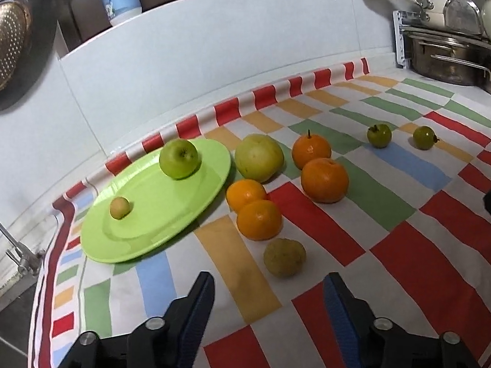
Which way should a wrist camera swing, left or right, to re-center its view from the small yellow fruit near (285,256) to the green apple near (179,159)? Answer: Left
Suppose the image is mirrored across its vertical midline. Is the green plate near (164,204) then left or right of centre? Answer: Right
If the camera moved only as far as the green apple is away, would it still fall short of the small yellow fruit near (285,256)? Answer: No
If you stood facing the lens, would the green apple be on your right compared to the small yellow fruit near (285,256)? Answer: Yes
